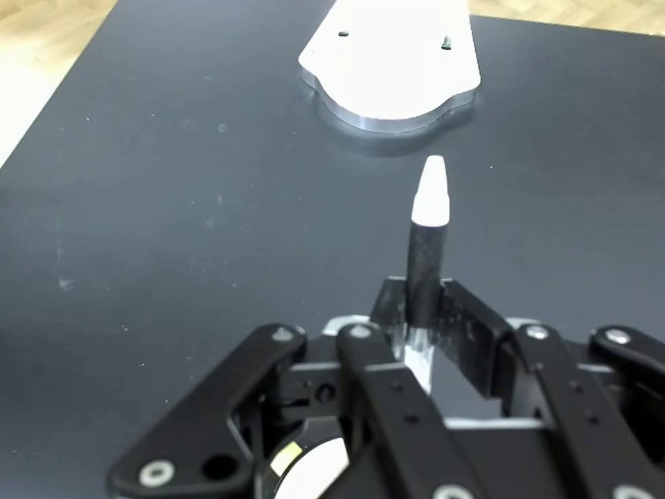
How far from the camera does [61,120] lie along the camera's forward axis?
519 mm

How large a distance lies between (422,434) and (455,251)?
0.36 m

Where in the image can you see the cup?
(285, 458)

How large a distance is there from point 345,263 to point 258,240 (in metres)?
0.08

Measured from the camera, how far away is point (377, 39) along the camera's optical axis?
1.810 ft

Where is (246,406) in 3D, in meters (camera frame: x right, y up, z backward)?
(-0.017, -0.031, -0.099)

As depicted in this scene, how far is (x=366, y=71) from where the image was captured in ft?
1.73

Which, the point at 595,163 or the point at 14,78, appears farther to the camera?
the point at 14,78

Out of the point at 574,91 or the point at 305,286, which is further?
the point at 574,91

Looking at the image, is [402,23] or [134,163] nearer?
[134,163]

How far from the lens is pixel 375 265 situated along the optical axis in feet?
1.41

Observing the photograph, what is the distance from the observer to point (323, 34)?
558 mm

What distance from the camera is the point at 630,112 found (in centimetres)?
52.3

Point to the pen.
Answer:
(430, 204)

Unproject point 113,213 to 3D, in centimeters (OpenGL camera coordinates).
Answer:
(-19.8, 3.2, -45.8)

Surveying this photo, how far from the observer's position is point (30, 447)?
35.3 cm

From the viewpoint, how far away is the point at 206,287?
0.42 metres

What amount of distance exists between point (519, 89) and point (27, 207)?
0.50 metres

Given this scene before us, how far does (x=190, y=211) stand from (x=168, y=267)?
0.192ft
